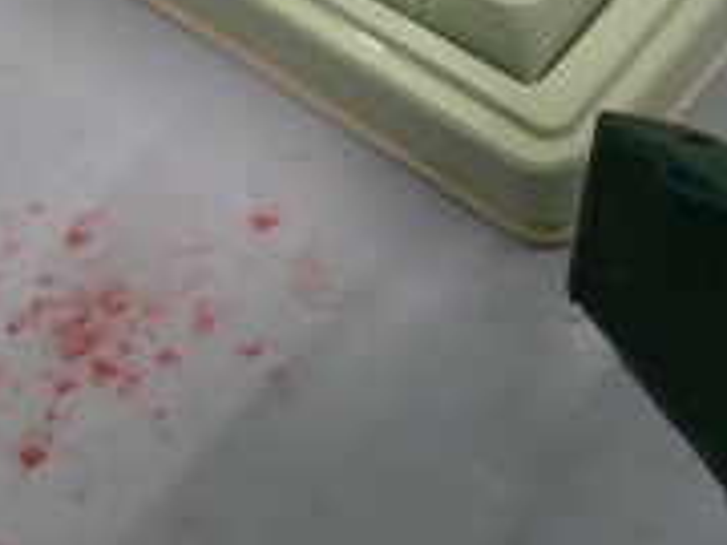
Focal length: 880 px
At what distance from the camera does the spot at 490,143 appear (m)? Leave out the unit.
0.112
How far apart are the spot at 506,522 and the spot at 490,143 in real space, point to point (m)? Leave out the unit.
0.047
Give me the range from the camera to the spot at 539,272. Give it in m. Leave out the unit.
0.126
